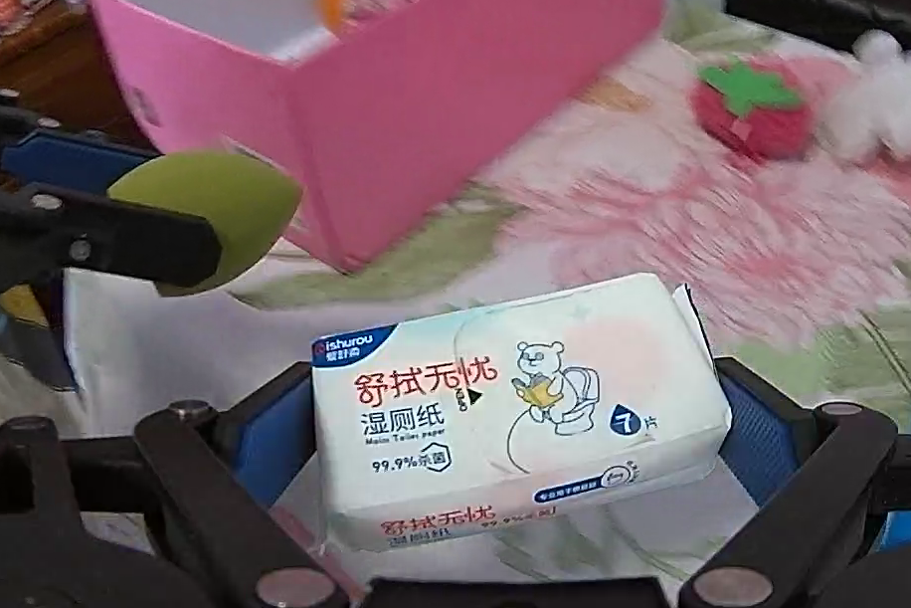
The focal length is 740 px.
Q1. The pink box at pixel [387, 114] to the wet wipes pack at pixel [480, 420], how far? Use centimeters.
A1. 20.0 centimeters

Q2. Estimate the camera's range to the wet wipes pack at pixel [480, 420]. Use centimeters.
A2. 12.4 centimeters

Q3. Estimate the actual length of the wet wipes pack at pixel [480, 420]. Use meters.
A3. 0.071 meters

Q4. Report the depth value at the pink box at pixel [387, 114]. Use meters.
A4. 0.304 meters

